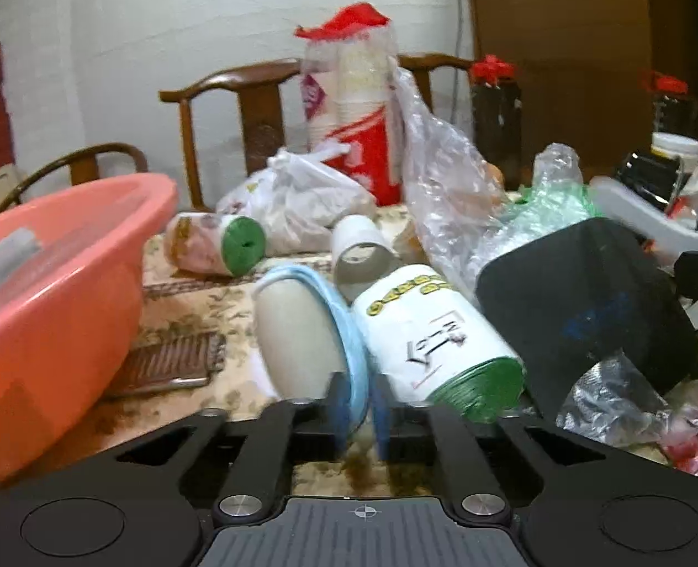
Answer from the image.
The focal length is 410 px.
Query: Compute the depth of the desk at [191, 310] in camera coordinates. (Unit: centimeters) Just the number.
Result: 29.8
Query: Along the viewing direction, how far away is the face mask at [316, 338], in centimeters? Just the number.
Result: 16.3
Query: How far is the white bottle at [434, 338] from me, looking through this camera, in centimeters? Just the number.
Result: 15.8
